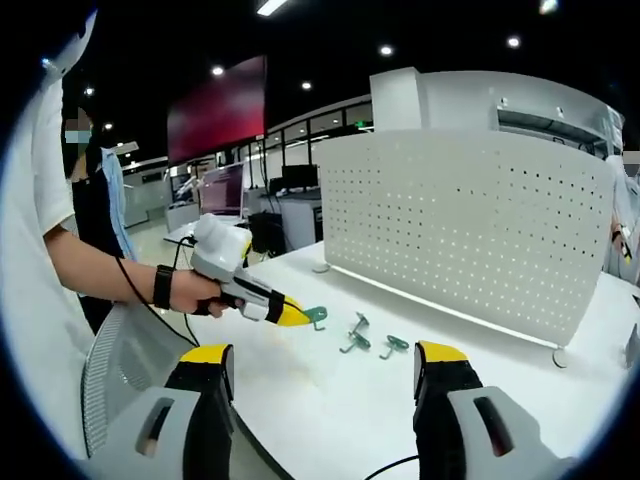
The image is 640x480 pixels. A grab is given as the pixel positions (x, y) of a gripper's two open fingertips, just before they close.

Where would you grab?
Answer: [[337, 334], [373, 336]]

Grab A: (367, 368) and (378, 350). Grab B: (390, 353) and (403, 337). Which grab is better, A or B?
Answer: B

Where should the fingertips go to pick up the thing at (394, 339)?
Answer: [[384, 339], [410, 350]]

